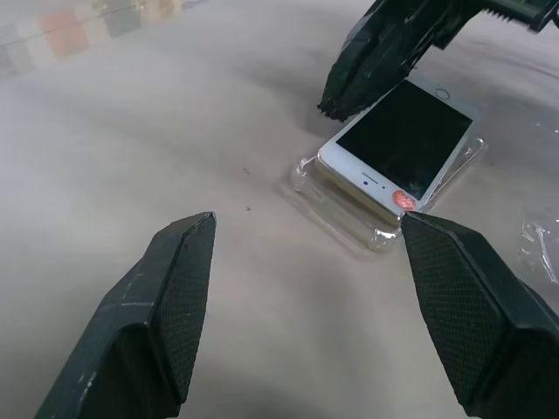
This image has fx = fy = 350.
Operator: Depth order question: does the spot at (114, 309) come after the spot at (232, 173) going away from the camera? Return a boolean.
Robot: false
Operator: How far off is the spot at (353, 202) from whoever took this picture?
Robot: It's 0.157 m away.
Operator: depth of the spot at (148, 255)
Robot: Roughly 0.071 m from the viewpoint.
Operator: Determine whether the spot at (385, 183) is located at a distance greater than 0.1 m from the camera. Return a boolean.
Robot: true
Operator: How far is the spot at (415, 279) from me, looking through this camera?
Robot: Its depth is about 0.097 m.
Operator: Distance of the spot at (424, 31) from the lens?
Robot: Around 0.156 m.
